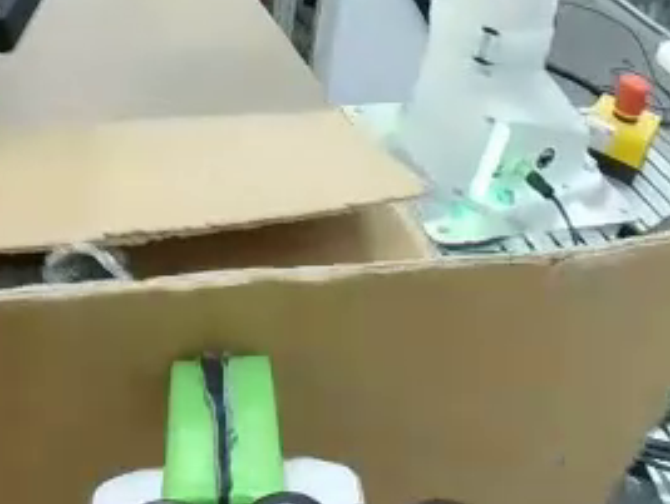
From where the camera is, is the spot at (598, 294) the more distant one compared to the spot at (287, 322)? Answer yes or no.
yes

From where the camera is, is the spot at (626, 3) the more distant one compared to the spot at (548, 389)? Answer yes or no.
yes

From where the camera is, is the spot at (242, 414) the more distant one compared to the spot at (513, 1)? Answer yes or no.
no

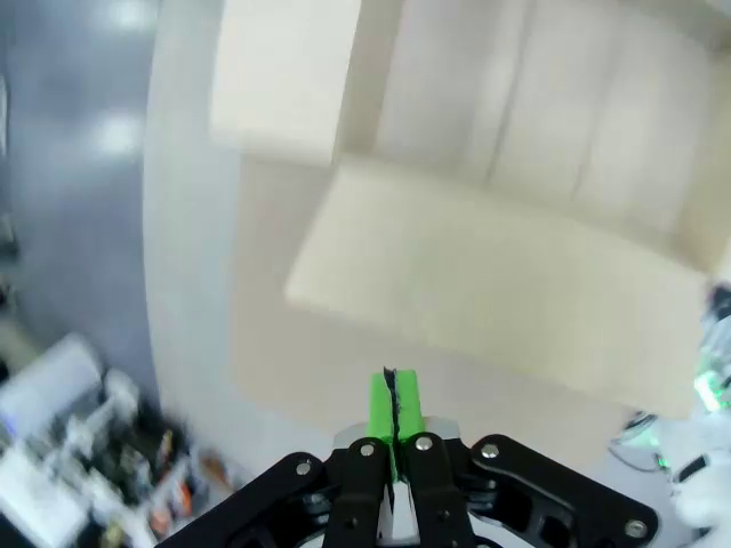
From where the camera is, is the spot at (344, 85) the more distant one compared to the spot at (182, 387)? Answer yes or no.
no

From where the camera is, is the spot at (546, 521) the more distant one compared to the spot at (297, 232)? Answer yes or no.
no

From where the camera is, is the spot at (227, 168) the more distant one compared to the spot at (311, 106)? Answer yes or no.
yes

